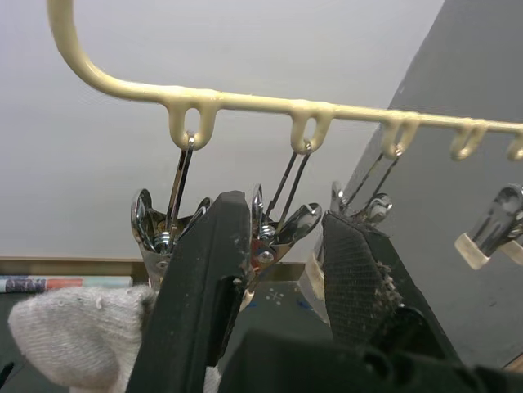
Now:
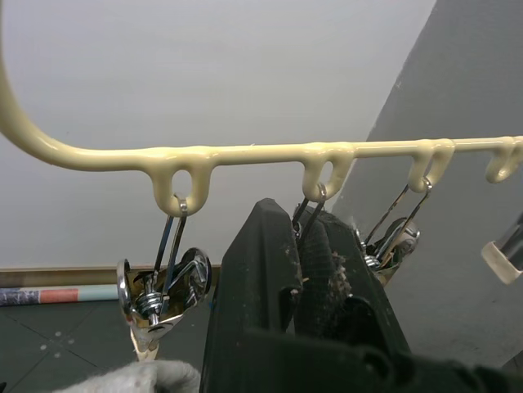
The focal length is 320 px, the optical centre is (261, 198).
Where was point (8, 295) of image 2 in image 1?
[16, 282]
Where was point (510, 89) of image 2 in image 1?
[510, 96]
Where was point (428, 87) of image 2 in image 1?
[431, 92]
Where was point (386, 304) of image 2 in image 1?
on the gripper
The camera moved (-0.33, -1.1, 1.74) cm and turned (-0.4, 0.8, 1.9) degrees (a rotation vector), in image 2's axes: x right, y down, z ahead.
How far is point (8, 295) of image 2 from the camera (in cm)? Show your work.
Same point in image 1: (16, 282)
Lens distortion: small
Corrected for the turn = (16, 282) rotated by (0.4, -0.8, -1.9) degrees = (12, 289)
Parallax in y = 289 − 295 = -6 px, too small to triangulate
Estimated depth ≈ 81.6 cm
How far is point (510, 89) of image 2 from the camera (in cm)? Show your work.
Same point in image 1: (510, 96)
Lens distortion: too large to triangulate
Estimated depth ≈ 54.5 cm
